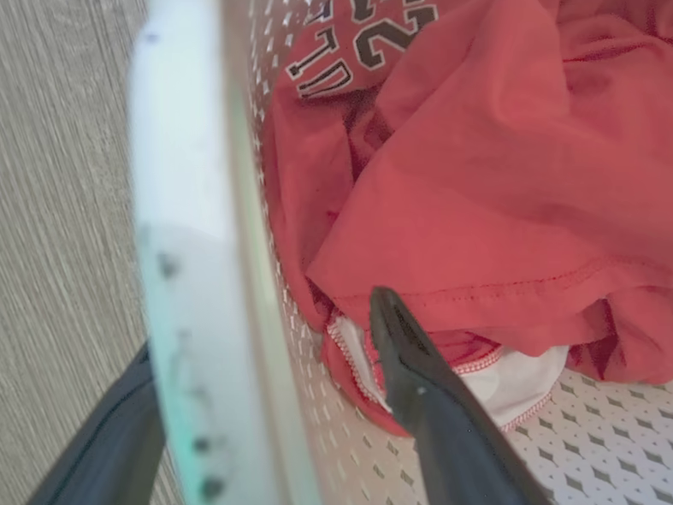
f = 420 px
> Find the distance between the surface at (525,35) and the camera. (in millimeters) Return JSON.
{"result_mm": 109}
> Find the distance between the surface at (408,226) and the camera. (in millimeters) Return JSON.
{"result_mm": 138}
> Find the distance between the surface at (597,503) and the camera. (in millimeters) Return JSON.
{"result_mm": 153}
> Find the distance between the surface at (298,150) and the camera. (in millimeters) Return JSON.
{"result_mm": 150}
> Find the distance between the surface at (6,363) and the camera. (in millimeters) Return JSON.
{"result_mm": 187}
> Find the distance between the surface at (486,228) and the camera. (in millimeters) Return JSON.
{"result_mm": 140}
